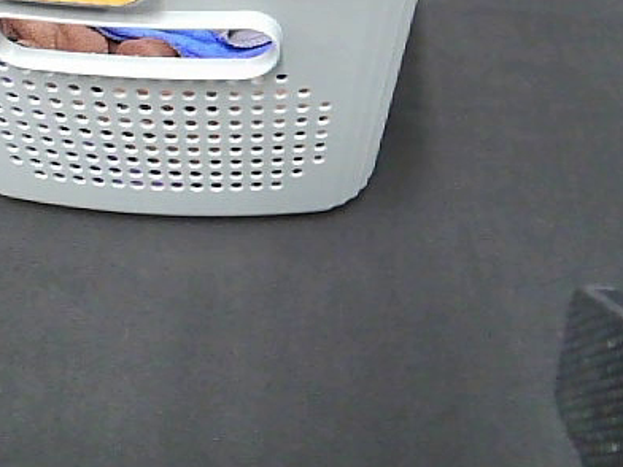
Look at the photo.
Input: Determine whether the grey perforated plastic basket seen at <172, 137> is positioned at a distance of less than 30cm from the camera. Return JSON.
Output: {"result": false}
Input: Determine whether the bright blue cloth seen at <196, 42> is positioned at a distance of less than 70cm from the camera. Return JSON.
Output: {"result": true}
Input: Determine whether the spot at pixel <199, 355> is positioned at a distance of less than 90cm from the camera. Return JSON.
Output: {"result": true}
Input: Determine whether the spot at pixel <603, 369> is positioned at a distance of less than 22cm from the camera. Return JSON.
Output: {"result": true}
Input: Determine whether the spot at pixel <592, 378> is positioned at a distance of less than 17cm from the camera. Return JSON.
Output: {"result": true}
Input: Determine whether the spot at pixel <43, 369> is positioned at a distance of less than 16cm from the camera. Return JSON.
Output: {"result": false}
